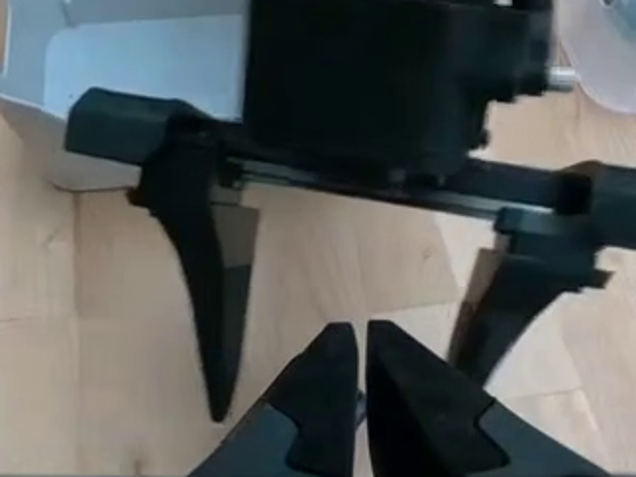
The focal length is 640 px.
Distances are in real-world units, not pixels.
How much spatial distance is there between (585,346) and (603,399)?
2.6 cm

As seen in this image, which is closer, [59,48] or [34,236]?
[34,236]

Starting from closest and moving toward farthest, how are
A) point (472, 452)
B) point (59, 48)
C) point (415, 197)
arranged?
point (472, 452)
point (415, 197)
point (59, 48)

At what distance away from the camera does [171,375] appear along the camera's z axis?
290 mm

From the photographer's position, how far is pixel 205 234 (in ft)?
0.613

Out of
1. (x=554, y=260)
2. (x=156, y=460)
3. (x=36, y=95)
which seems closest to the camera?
(x=554, y=260)

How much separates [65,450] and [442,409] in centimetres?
24.3

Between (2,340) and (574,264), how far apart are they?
0.819 ft

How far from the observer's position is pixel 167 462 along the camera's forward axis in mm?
271

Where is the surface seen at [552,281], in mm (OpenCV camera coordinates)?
(62, 11, 170)

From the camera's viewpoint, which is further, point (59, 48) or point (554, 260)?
point (59, 48)

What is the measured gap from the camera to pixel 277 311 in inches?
12.23

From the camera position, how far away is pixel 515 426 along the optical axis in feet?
0.224

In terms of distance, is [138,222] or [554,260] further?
[138,222]

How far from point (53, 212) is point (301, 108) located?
0.239 meters

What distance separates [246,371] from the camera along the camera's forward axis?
0.294 metres

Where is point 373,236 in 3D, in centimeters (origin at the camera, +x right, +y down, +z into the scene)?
(2.9, -0.1, 33.6)

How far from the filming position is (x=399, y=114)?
0.409 ft

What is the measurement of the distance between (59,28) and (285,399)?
1.224 feet

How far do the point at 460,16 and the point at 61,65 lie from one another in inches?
12.46

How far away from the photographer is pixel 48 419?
27.5 centimetres

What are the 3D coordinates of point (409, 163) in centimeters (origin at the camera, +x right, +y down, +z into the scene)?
(1.8, -1.5, 12.8)

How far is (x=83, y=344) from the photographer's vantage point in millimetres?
293
